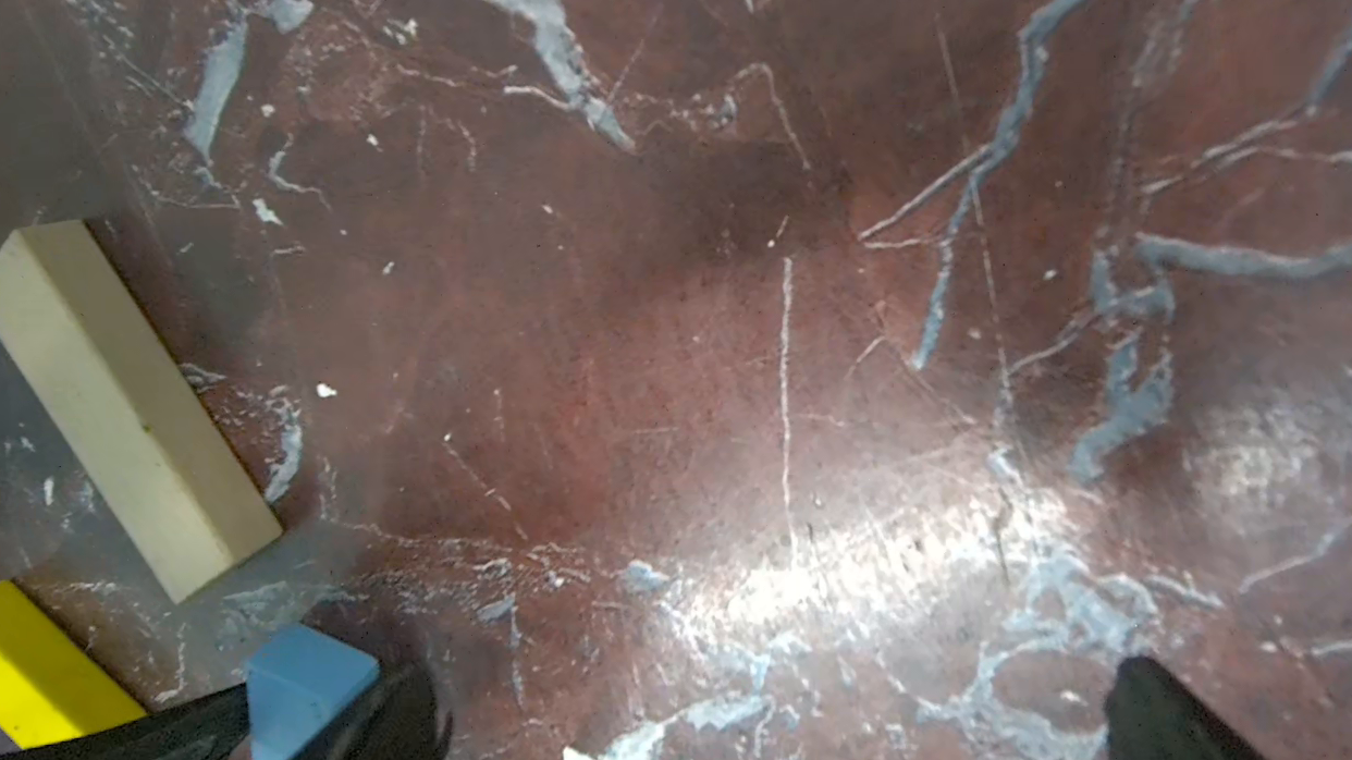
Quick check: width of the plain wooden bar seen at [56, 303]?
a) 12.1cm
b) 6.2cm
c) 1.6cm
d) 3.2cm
d
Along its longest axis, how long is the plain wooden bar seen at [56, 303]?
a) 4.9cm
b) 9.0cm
b
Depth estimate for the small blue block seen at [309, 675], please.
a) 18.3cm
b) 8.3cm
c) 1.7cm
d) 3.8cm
a
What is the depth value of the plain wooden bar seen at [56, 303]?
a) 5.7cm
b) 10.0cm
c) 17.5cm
c
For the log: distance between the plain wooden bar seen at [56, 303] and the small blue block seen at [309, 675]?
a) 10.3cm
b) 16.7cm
a
